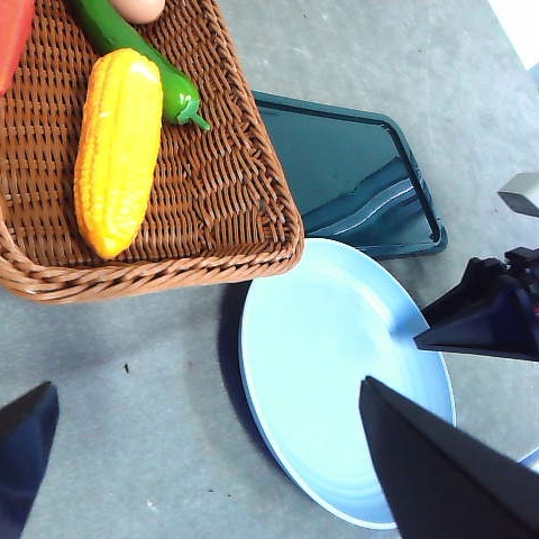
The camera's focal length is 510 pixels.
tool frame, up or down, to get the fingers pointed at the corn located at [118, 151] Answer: up
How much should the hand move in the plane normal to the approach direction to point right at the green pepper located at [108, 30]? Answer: 2.8 inches to the left, then 4.0 inches up
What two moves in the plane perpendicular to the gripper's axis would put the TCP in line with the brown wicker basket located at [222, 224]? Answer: 0.3 inches to the right, then 0.8 inches down
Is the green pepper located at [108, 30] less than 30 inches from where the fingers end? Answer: yep
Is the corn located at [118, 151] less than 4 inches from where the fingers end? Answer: nope
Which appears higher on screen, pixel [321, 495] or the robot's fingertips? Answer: the robot's fingertips
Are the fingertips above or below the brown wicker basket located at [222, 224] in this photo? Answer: below
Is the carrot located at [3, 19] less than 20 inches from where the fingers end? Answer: yep
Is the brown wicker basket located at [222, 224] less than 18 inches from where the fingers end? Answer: yep
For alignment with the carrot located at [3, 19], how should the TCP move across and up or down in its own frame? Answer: 4.7 inches to the left, then 4.0 inches up
